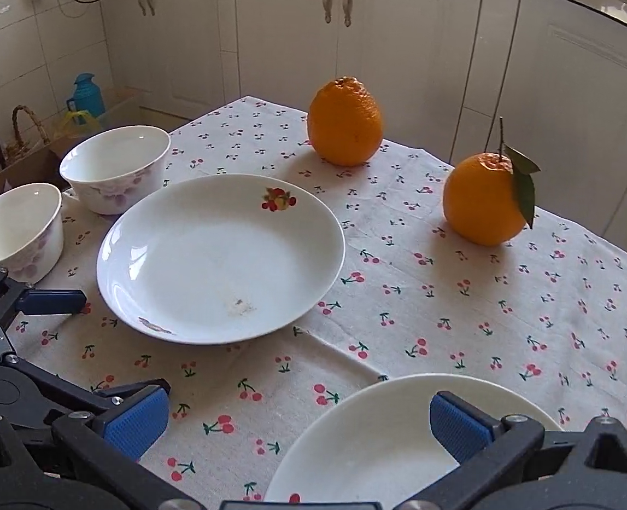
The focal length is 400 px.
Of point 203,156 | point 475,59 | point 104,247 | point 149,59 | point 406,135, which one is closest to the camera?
point 104,247

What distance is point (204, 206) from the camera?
0.347m

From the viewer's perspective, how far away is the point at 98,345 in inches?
10.05

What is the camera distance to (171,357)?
0.252 meters

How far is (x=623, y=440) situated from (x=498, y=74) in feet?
3.171

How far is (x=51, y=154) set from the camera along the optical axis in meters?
0.943

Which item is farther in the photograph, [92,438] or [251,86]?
[251,86]

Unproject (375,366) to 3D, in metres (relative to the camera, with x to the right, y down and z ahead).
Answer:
(0.041, 0.072, 0.256)

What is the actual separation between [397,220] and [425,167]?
0.359 ft

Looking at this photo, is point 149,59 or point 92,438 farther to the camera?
point 149,59

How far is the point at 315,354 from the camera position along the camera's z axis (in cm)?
26.0

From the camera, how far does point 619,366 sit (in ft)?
0.846

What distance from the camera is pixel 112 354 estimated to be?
25.0 centimetres

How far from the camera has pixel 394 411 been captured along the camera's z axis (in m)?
0.206

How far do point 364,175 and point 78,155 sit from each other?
0.967ft

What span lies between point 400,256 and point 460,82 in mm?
767

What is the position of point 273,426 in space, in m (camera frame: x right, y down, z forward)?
(-0.023, 0.099, 0.222)

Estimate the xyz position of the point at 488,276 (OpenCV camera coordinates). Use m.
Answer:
(0.149, 0.015, 0.324)

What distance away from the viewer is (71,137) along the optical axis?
3.816ft

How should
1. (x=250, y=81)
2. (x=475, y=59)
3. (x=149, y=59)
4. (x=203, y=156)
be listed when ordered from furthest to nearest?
(x=149, y=59), (x=250, y=81), (x=475, y=59), (x=203, y=156)

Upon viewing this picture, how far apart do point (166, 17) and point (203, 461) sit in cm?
156.5

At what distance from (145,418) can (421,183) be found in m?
0.374

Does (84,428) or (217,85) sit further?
(217,85)
